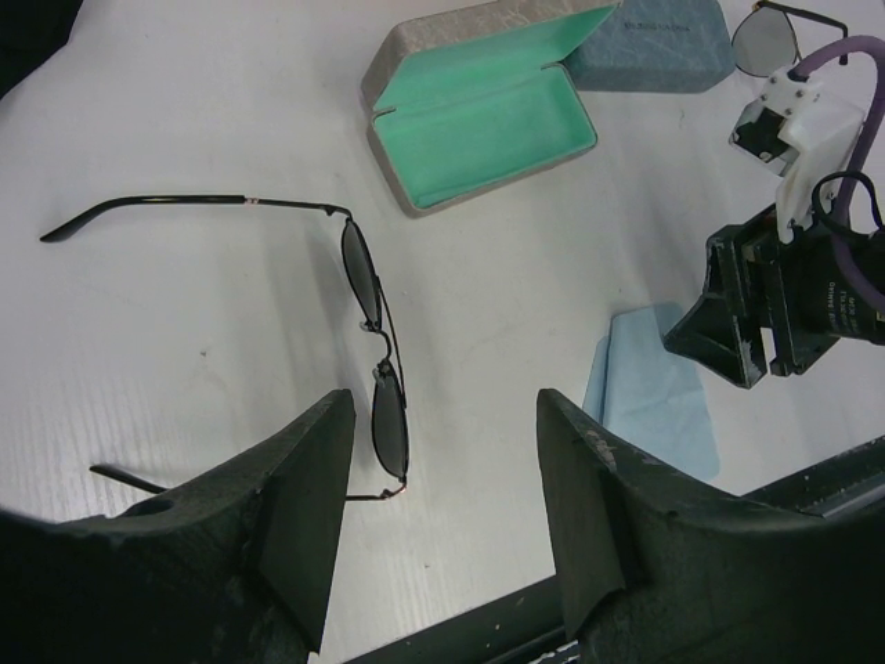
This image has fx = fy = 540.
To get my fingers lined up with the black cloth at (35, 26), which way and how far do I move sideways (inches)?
8 in to the left, more or less.

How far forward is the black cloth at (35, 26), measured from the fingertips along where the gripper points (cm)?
20 cm forward.

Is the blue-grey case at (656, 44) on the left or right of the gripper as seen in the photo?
The blue-grey case at (656, 44)? right.

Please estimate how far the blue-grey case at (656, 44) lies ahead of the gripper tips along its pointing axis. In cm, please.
Roughly 34 cm.

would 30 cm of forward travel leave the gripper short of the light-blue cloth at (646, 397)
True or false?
false

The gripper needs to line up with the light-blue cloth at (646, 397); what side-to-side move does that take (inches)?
6 in to the right to line up with the light-blue cloth at (646, 397).

